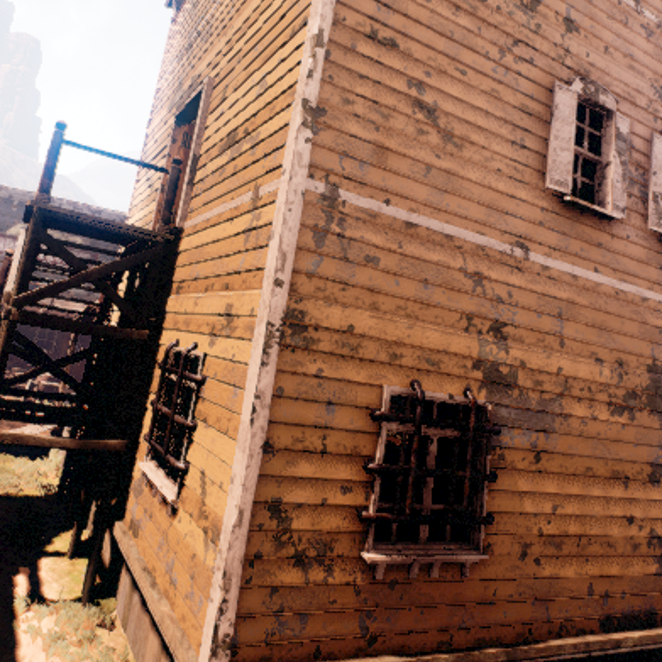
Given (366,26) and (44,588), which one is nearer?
(366,26)

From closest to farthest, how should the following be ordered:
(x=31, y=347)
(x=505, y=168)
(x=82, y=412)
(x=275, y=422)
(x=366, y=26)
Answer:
1. (x=275, y=422)
2. (x=366, y=26)
3. (x=505, y=168)
4. (x=82, y=412)
5. (x=31, y=347)

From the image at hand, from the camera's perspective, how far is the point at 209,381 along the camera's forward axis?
555cm

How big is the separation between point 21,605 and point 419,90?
24.3ft

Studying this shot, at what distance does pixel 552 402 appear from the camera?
21.7 ft

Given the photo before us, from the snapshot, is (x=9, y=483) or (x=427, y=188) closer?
(x=427, y=188)

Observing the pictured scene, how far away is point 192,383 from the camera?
5830 millimetres

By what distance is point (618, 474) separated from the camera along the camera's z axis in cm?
723

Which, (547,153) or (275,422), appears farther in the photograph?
(547,153)

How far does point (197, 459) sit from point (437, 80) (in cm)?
463

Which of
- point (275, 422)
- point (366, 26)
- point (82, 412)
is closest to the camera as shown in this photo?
point (275, 422)

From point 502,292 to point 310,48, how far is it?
329cm

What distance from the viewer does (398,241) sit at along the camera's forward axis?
538cm

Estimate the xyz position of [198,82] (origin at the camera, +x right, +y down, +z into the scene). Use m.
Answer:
(-2.17, -4.10, 8.26)

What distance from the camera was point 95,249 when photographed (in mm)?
8290

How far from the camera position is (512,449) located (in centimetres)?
627

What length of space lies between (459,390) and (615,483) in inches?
107

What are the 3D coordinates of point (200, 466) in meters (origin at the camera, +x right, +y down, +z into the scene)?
(-1.26, 1.26, 5.32)

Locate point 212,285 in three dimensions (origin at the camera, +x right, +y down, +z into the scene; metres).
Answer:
(-1.34, -0.52, 5.99)

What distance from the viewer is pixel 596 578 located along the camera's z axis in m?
7.02

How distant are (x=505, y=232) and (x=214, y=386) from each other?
3590mm

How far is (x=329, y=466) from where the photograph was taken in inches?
198

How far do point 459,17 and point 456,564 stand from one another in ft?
18.7
